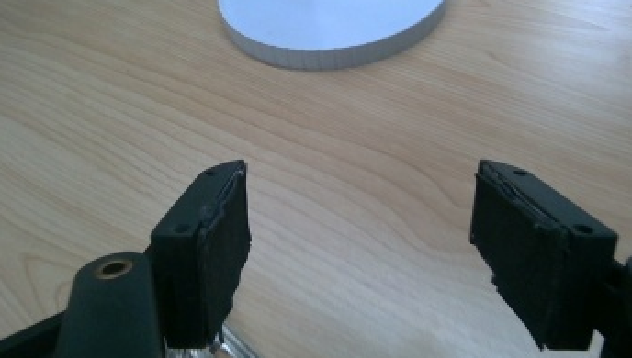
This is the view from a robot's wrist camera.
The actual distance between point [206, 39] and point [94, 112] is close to 90 millimeters.
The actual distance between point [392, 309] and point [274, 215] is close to 70 millimeters.
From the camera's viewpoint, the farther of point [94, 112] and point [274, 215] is point [94, 112].
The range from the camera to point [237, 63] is 265 millimeters.
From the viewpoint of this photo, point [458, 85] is 228 millimeters away.
